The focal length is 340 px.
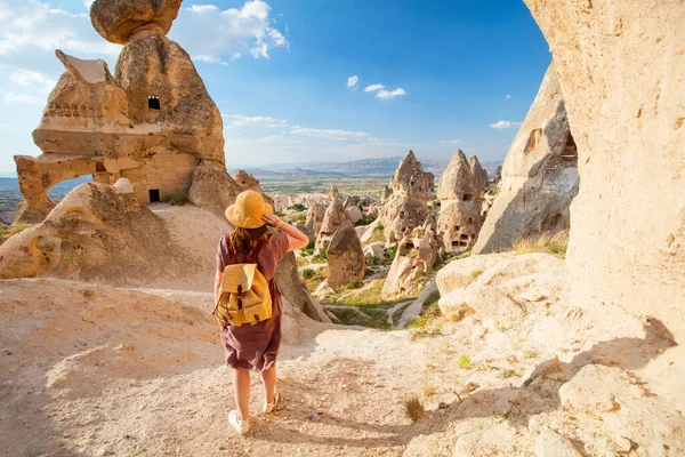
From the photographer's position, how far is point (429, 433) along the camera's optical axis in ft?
7.09

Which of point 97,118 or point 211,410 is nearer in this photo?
point 211,410

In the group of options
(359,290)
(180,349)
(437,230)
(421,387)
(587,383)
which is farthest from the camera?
(437,230)

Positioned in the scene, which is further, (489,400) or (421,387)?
(421,387)

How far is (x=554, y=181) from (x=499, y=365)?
24.6 feet

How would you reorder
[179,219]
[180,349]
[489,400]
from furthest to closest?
1. [179,219]
2. [180,349]
3. [489,400]

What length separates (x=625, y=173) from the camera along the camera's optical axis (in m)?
2.37

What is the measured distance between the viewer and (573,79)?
2.91 metres

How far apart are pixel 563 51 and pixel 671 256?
190 centimetres

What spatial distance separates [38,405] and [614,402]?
11.1ft

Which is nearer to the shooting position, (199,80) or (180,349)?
(180,349)

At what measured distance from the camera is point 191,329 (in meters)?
4.51

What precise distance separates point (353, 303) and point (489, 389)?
10870mm

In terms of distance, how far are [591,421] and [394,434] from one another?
43.6 inches

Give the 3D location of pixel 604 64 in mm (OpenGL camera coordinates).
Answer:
(1827, 1142, -2393)

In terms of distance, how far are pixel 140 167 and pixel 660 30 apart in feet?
37.7

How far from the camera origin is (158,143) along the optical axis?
410 inches

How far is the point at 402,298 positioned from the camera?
12.1 metres

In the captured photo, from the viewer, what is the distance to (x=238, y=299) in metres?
1.99

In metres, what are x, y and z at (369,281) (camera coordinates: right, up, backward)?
(1.23, -2.44, -15.75)

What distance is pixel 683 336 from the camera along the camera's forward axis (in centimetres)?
201

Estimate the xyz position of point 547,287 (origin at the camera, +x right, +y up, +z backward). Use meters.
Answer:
(2.28, -0.65, -3.82)

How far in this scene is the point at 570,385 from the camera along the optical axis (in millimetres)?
1894
